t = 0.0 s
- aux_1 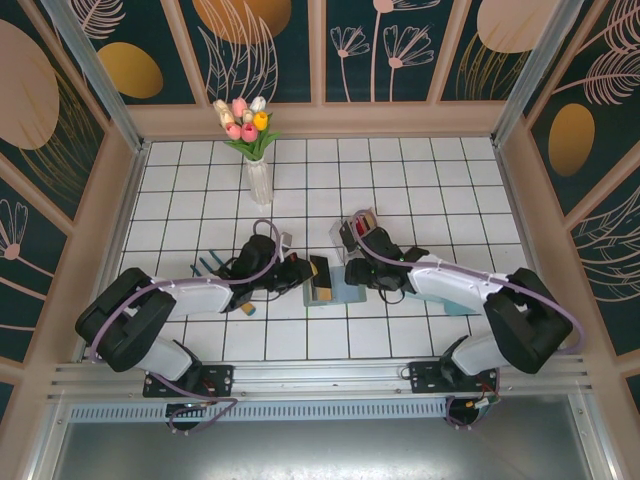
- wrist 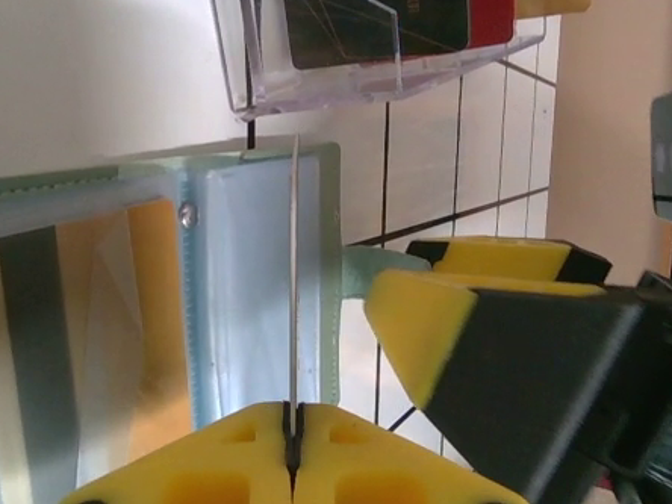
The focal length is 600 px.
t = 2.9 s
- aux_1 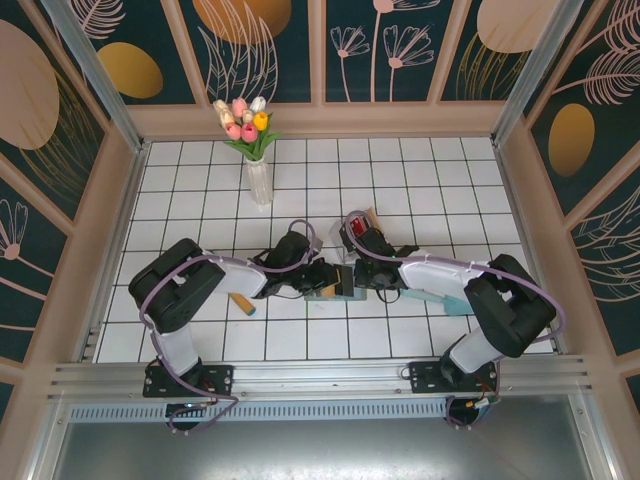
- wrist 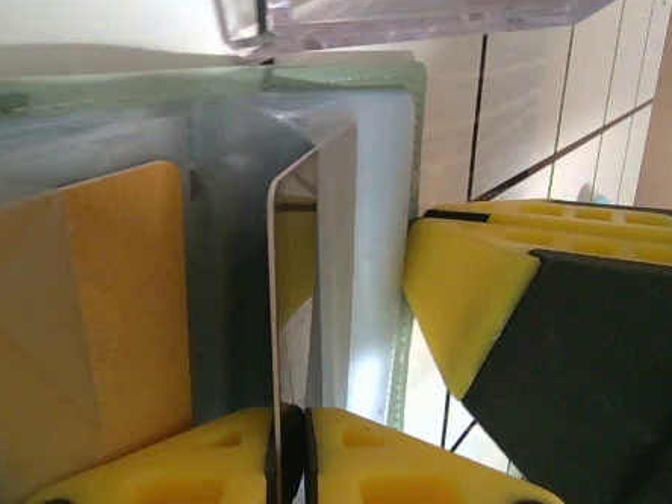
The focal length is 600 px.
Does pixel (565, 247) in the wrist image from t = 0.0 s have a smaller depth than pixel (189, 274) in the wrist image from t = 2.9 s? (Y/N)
N.

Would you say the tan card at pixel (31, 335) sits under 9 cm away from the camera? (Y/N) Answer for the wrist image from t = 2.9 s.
Y.

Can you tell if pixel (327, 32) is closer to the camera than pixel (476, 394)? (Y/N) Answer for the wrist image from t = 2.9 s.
Y.

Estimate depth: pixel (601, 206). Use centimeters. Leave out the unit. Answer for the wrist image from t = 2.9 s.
16.0

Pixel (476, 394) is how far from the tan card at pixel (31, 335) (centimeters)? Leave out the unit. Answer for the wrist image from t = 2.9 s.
9.4

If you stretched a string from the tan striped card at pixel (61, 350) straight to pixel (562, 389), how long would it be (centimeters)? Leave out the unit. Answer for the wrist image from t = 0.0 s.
11.6

